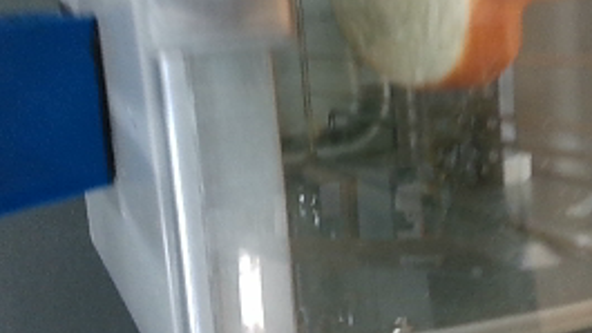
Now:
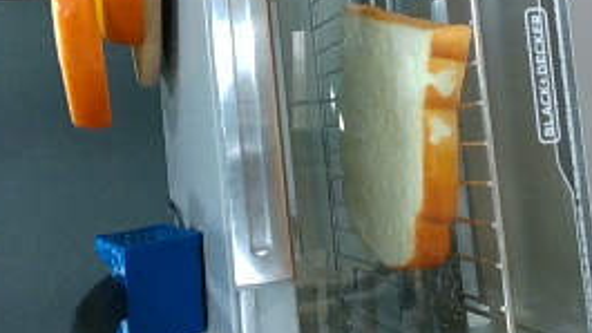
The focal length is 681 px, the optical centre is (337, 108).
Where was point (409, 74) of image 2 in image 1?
out of view
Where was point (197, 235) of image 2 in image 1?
[89, 22]
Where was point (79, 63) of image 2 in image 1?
out of view
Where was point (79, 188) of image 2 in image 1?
out of view
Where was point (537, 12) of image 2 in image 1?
out of view
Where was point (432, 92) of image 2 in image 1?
out of view
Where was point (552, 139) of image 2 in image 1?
out of view
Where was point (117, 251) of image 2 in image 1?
out of view
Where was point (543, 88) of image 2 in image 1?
out of view
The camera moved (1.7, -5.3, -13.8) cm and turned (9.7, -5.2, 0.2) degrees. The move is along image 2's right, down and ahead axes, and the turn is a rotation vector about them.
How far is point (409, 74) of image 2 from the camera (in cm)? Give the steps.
Same point in image 1: out of view, so can't triangulate
Depth ≈ 31.7 cm
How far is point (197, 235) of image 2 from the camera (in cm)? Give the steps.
Same point in image 1: (89, 22)
Lens distortion: small
With the camera's turn undone = (89, 22) rotated by (-9.7, 5.2, -0.2) degrees = (158, 139)
Shift in y = 139 - 235 = -96 px
Pixels from centre = 139 - 108 = 31 px
Depth = (focal length · move down - pixels from centre · move ahead) / shift = (681 · (-5.3) - 31 · (-13.8)) / (-96) = (-3609.3 - (-427.8)) / (-96) = -3181.5 / (-96) = 33.1 cm
